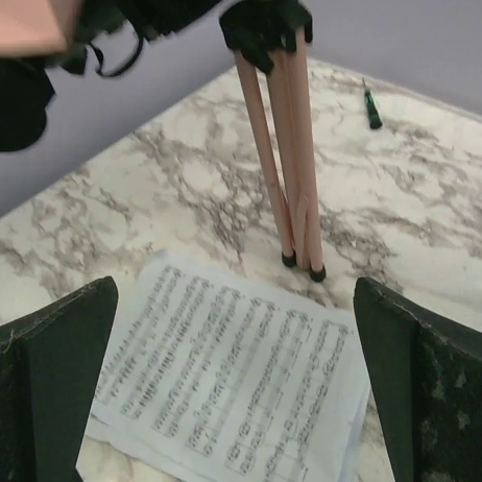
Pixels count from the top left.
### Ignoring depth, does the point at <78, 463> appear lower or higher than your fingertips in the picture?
lower

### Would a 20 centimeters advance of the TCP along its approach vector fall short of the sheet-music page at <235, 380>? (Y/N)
N

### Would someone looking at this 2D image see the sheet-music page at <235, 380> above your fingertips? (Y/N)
N

